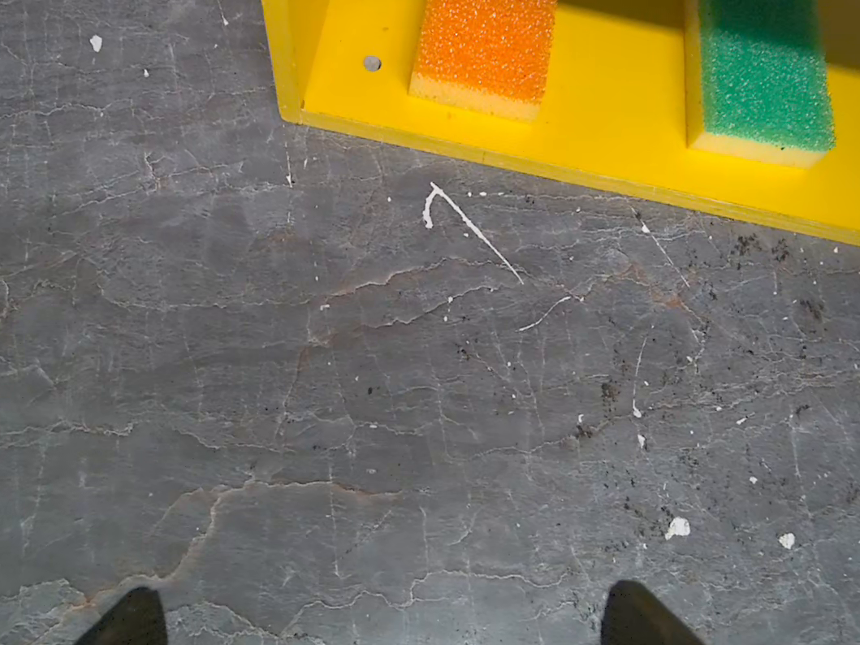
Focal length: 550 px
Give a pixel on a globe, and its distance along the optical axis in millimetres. I can't answer that: there isn't a globe in the photo.
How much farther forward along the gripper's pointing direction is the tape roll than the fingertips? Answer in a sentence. This photo doesn't show any tape roll.
